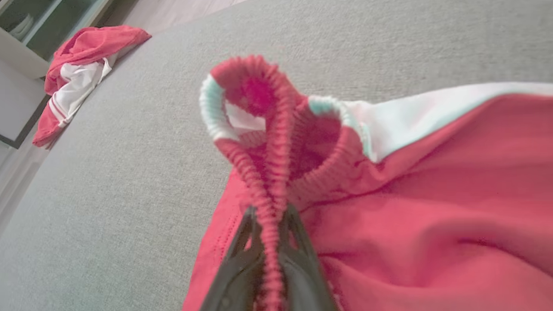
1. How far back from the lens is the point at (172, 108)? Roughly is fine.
roughly 30 cm
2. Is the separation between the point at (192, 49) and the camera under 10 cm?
no
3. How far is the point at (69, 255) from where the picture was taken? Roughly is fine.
roughly 28 cm
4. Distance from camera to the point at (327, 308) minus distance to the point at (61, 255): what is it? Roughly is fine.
roughly -22 cm
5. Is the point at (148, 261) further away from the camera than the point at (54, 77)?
no
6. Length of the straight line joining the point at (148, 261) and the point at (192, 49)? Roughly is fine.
roughly 25 cm
